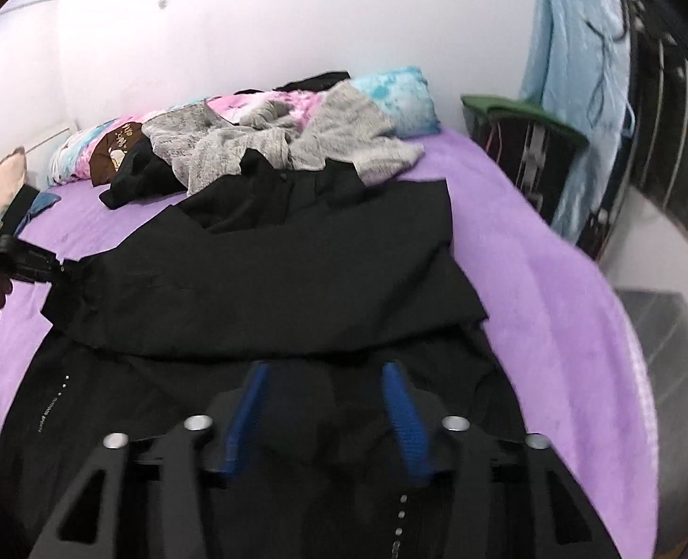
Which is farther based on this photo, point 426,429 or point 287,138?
point 287,138

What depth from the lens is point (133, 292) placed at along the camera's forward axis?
0.905 ft

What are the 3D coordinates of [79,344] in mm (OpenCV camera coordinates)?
(-339, 77, 250)

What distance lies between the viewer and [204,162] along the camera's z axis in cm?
51.3

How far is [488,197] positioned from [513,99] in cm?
87.3

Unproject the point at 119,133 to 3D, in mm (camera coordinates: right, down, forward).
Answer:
(-877, -604, 787)

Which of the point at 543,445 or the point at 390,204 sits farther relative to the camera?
the point at 390,204

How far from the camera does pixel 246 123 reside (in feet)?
2.043

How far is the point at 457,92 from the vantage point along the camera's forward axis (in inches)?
36.93

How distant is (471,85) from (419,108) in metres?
0.481

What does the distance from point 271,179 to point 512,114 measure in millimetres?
644

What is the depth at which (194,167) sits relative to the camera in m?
0.515

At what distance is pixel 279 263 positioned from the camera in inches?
13.16

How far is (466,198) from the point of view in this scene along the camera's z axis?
0.459m

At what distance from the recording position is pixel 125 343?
23.7 cm

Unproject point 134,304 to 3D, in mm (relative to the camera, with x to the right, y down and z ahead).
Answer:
(-236, 25, 266)

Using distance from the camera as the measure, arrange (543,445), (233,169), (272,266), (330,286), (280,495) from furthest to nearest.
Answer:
(233,169) > (272,266) > (330,286) > (280,495) > (543,445)

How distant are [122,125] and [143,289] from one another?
1081mm

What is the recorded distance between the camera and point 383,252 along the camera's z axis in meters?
0.306

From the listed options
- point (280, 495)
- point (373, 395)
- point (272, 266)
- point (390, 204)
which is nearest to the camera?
point (280, 495)

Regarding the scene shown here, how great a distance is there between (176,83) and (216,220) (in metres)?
1.144

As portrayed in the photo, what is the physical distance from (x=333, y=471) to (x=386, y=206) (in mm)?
341

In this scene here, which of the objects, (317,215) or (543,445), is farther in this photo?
(317,215)
